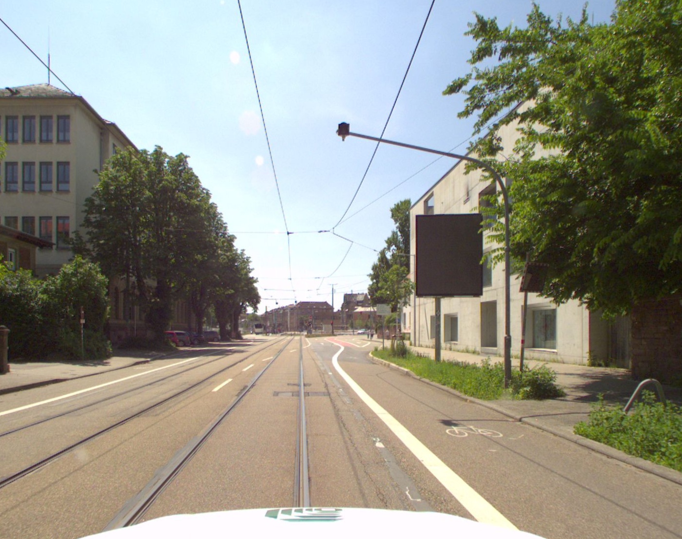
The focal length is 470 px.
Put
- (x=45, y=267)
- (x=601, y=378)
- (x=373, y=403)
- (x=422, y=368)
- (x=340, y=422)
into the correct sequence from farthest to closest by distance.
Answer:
(x=45, y=267) → (x=422, y=368) → (x=601, y=378) → (x=373, y=403) → (x=340, y=422)

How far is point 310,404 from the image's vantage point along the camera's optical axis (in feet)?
32.1

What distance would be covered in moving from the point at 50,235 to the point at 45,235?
188cm

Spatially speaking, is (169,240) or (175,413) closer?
(175,413)

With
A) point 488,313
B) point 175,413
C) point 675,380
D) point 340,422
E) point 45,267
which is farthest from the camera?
point 45,267

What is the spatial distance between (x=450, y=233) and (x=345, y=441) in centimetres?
1340

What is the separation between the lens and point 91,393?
11666 millimetres

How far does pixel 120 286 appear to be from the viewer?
141 feet

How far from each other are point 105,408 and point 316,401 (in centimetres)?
435

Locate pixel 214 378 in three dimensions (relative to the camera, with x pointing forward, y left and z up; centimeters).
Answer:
(1462, 413, -347)

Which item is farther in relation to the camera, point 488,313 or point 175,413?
point 488,313

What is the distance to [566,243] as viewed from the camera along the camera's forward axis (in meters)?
13.5

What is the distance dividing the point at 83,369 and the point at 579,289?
61.8 ft

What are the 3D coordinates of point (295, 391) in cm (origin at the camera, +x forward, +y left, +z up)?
(1170, 120, -307)

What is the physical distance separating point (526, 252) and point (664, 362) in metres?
4.29

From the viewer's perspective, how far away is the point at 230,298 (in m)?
66.8

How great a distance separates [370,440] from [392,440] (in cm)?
32

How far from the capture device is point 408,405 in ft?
32.6

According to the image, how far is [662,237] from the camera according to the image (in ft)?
30.3

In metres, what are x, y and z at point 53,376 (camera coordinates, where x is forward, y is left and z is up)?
(16.30, 10.72, -3.90)

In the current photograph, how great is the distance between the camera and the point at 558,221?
37.3 feet

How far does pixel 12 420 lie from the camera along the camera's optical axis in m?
7.77

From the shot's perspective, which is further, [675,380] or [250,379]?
[250,379]
